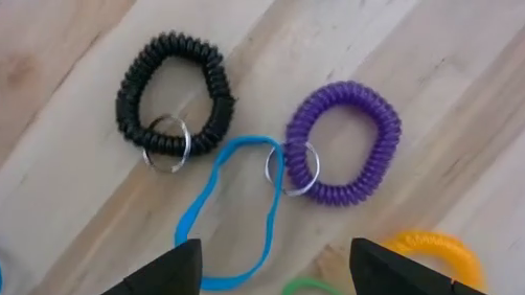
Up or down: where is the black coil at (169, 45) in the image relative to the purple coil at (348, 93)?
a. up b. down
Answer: a. up
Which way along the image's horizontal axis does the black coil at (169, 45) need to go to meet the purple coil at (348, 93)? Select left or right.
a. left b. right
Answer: b. right
